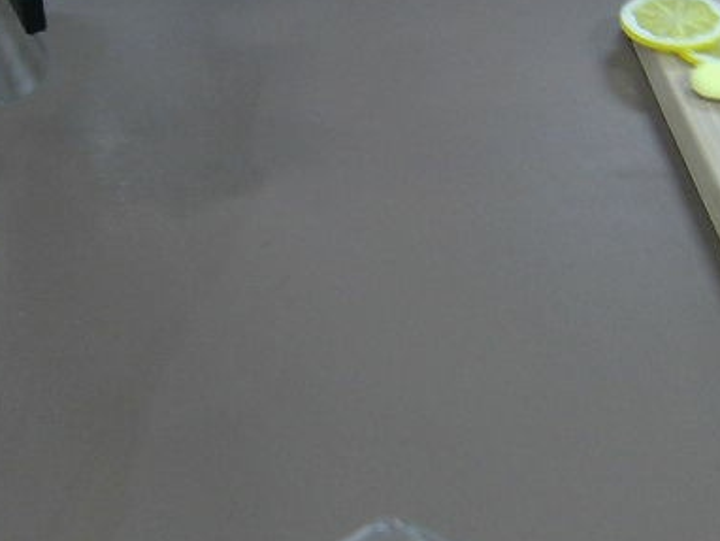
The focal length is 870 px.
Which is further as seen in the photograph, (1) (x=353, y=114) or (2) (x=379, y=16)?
(2) (x=379, y=16)

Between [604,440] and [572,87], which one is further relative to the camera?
[572,87]

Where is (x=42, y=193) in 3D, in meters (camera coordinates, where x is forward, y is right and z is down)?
(0.420, -0.156, -0.038)

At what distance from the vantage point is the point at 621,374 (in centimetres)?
37.0

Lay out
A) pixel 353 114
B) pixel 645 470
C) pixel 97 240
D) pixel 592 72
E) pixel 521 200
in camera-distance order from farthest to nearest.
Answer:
pixel 592 72, pixel 353 114, pixel 521 200, pixel 97 240, pixel 645 470

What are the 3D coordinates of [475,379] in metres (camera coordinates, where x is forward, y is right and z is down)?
(0.364, 0.047, 0.045)

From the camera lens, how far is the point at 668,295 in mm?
398

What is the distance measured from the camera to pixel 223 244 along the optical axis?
0.405 metres

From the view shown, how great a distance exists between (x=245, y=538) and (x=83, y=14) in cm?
34.9

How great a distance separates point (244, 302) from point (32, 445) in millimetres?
105

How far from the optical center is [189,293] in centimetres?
38.5

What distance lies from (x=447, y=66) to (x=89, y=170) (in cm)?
20.9

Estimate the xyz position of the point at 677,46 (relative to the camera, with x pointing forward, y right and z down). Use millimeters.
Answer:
(482, 172, -122)

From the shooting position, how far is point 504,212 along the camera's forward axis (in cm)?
42.6

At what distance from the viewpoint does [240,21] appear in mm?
520

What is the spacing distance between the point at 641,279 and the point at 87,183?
0.878ft

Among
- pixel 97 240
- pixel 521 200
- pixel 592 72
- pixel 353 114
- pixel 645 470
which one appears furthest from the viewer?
pixel 592 72

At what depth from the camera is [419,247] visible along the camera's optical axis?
409 mm

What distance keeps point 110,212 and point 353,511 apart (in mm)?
189

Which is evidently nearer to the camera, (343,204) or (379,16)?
(343,204)

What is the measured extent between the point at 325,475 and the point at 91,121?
23.8cm

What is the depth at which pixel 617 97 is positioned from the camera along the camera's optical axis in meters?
0.489

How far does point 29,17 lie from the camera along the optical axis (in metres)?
0.304
